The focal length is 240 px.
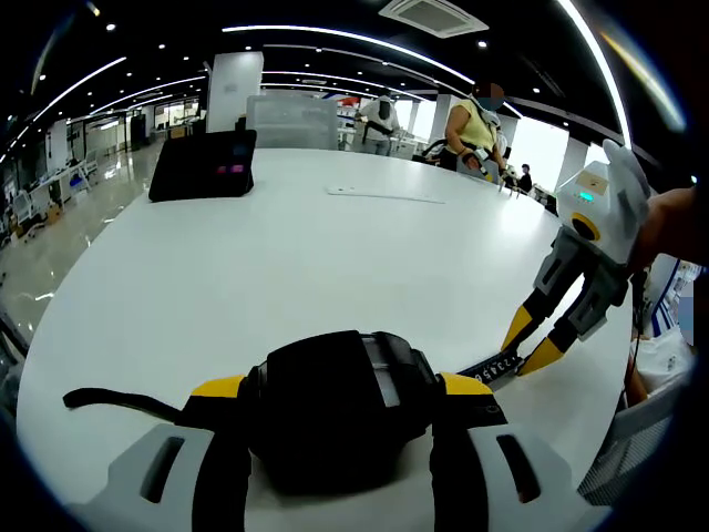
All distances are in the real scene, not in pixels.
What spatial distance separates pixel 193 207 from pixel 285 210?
17.9 centimetres

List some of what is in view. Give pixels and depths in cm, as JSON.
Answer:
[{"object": "black case", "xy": [332, 426], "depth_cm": 6.3}]

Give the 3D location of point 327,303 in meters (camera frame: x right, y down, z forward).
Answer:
(-0.020, 0.031, 0.220)

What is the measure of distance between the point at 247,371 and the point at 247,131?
44.4 centimetres

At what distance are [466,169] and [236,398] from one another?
158.5 cm

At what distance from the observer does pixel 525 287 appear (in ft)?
0.992

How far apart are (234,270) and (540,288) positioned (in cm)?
30.9

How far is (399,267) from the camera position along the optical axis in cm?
28.6

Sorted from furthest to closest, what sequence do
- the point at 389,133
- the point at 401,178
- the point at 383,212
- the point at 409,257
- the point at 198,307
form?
the point at 389,133
the point at 401,178
the point at 383,212
the point at 409,257
the point at 198,307

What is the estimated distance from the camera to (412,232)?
14.94 inches

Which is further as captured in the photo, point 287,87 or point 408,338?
point 287,87

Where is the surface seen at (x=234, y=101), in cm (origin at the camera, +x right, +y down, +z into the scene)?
(-234.0, -346.4, 344.1)

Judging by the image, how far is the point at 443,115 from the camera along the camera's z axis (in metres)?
4.837

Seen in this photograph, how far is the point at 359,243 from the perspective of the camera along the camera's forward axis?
320 millimetres

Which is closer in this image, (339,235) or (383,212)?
(339,235)

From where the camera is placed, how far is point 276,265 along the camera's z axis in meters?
0.254

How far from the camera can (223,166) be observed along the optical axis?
14.76 inches

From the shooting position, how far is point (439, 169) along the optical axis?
3.848 ft
